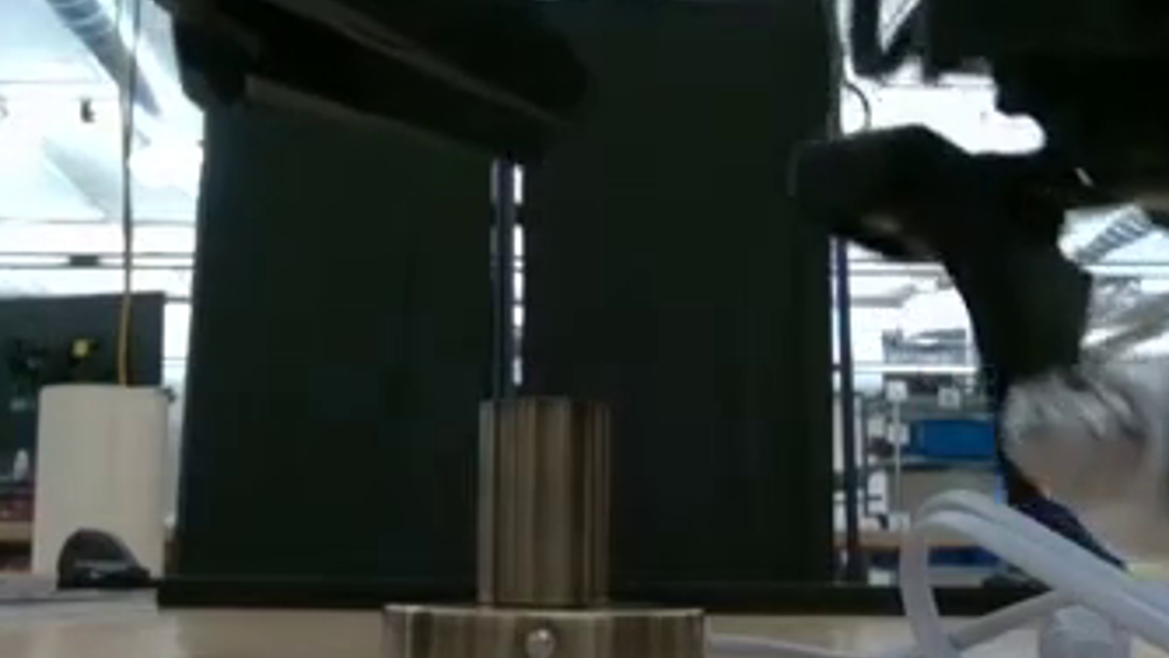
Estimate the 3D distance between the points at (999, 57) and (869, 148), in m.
0.075
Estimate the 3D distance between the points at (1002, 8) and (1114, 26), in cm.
2.2
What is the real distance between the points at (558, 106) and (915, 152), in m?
0.115
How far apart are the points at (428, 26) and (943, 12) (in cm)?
10.7
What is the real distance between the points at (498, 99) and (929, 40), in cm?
10.2
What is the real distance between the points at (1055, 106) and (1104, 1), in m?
0.061
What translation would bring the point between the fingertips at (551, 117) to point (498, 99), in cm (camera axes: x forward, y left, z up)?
1.6, 1.2, 0.9
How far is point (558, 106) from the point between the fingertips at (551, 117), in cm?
2.3
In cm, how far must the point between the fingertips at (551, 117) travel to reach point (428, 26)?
4.7
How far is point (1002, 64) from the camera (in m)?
0.251
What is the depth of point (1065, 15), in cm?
21.9
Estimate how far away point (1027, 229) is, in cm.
29.6
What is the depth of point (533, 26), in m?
0.243
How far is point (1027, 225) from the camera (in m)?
0.296
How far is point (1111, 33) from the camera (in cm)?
21.5
